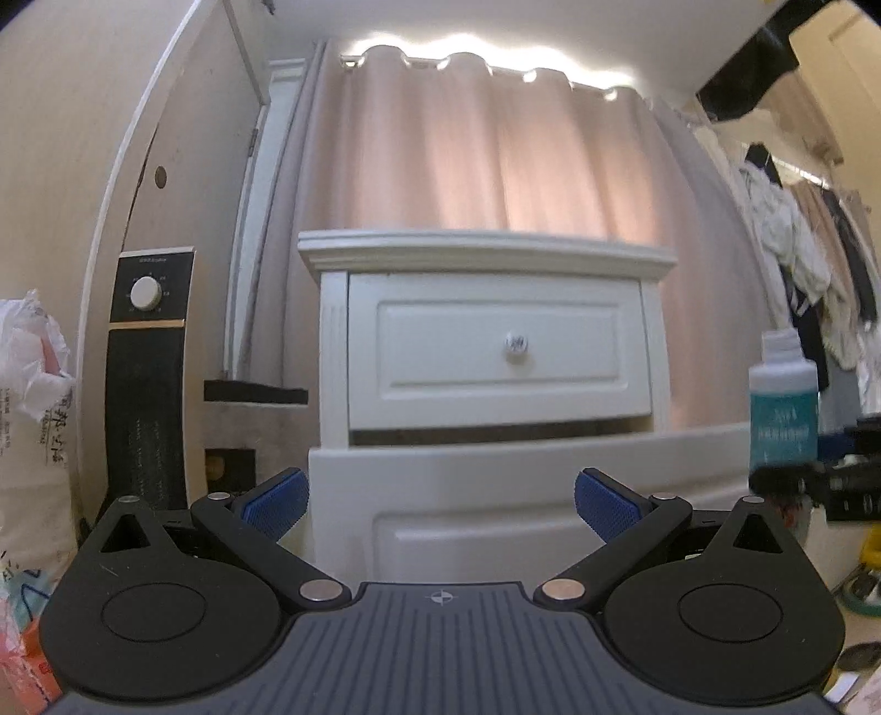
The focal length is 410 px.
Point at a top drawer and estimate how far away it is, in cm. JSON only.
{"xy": [447, 348], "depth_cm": 47.5}
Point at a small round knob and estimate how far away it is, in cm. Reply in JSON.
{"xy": [145, 296], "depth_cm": 35.0}
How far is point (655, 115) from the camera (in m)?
1.10
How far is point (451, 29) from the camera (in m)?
0.98
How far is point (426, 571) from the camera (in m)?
0.22
